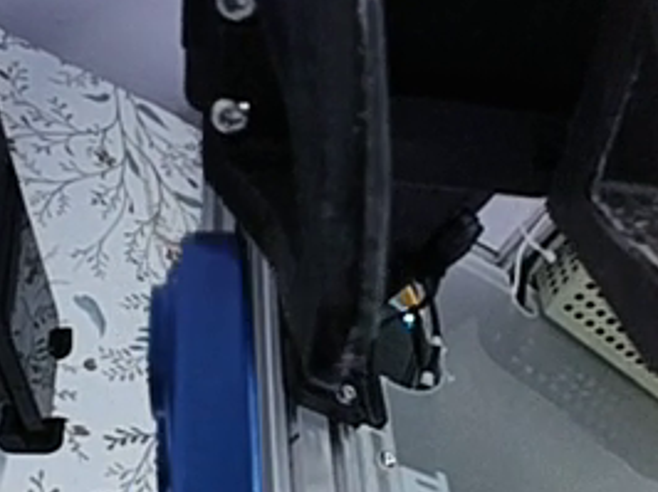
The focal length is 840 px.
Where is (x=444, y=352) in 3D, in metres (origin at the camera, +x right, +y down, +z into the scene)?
(0.086, 0.079, 0.625)

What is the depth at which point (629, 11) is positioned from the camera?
12.5cm

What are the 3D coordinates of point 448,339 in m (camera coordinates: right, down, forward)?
(0.093, 0.072, 0.645)

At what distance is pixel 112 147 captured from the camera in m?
0.565

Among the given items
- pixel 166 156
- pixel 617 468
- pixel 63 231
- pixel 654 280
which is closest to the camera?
pixel 654 280

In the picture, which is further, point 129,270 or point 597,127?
point 129,270

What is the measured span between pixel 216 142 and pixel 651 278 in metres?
0.073

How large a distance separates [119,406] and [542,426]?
1.207 ft

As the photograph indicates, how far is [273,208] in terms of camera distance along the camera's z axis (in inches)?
4.78

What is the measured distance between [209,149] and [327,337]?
0.066m

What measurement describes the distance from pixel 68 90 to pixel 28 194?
0.468ft

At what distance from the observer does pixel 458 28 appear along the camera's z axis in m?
0.144

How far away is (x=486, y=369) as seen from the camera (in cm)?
64.9

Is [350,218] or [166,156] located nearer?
[350,218]

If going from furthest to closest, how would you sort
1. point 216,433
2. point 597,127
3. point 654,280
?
point 597,127
point 654,280
point 216,433

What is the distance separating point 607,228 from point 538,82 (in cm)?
3.4

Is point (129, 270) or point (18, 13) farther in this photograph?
point (18, 13)

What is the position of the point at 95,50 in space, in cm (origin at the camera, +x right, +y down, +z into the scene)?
(-18.8, -15.9, 65.2)

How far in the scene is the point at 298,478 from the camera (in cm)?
43.0

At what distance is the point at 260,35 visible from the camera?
13.4 cm

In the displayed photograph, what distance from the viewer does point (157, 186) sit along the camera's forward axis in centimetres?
55.8

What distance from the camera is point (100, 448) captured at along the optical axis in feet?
1.205

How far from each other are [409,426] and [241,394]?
1.541 feet
